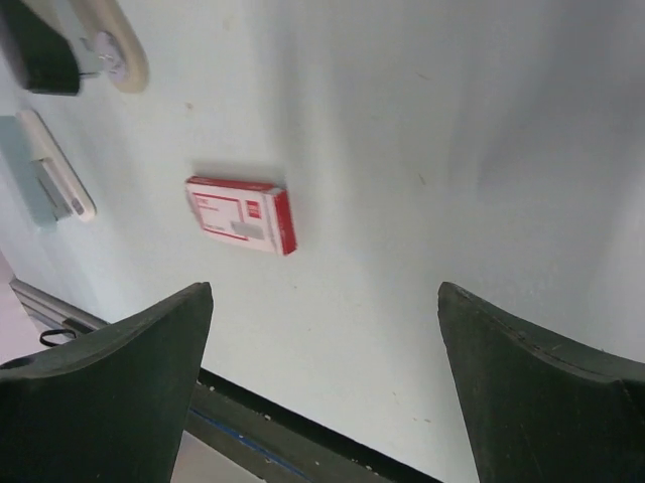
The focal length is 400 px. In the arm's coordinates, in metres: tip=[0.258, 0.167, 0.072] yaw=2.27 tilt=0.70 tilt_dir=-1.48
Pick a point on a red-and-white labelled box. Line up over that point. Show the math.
Red-and-white labelled box: at (243, 213)
Where the gripper would land: (384, 237)
Error right in the picture ≈ -0.083 m
Error up in the picture ≈ -0.006 m, after correcting for the viewing angle (in raw pixels, the point is above the landing spot)
Picture right, in the arm's axes = (cos(yaw), sin(yaw)) = (cos(2.27), sin(2.27)) = (-0.644, 0.765)
Picture up, in the arm's axes = (-sin(yaw), cos(yaw)) = (-0.765, -0.644)
Move = error right * picture right + error up * picture up = -0.083 * (-0.644, 0.765) + (-0.006) * (-0.765, -0.644) = (0.058, -0.060) m
Target = tip + move = (0.258, 0.167) + (0.058, -0.060) = (0.316, 0.107) m
Distance to move = sqrt(0.058^2 + (-0.060)^2) = 0.083 m
Lined up to begin with (within 0.02 m)? 0.083 >= 0.02, so no
